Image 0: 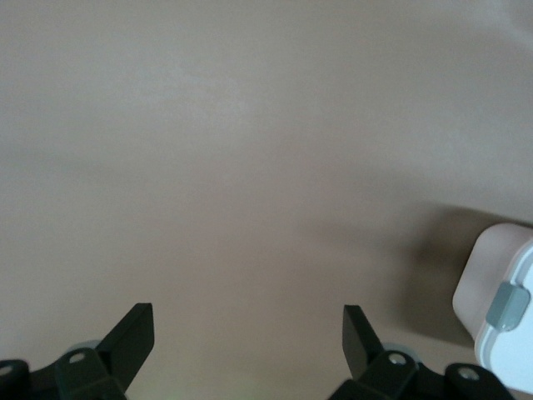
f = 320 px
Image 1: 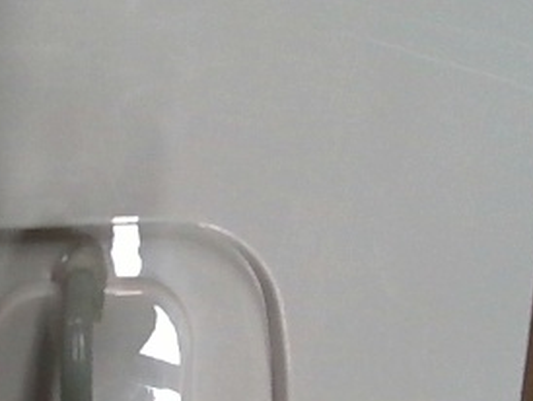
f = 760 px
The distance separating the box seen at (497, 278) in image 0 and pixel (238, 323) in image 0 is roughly 0.442 metres.
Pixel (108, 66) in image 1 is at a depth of 0.210 metres.
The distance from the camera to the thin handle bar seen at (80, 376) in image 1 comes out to 0.165 metres.
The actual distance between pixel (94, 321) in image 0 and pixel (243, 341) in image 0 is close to 0.312 metres.
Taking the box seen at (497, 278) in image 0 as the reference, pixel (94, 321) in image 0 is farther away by 0.208 metres.
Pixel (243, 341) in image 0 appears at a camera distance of 0.637 metres.
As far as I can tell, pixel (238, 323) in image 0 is 0.630 metres from the camera.
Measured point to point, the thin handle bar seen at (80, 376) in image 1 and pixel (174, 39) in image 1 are 0.100 metres apart.
